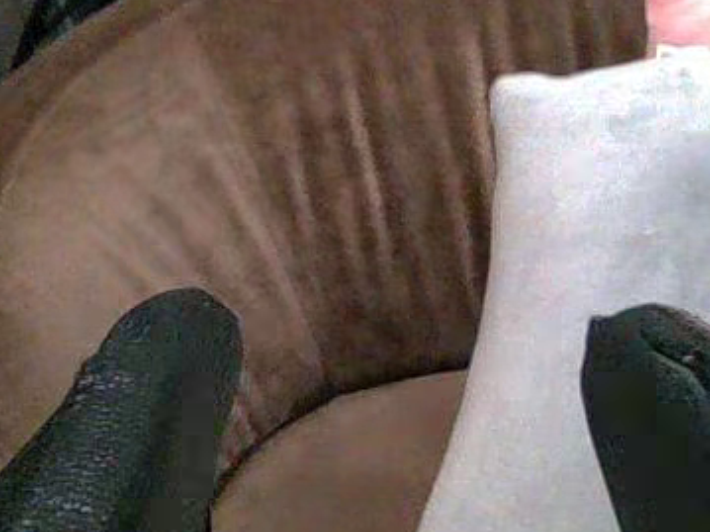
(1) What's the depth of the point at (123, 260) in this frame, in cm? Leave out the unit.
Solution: 57.1
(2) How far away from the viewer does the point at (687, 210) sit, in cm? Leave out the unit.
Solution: 38.8
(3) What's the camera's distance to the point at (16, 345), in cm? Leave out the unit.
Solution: 50.8
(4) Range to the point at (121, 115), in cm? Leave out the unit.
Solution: 59.5
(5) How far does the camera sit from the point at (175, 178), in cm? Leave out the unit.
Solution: 60.4
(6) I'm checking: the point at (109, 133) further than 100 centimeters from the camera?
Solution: no
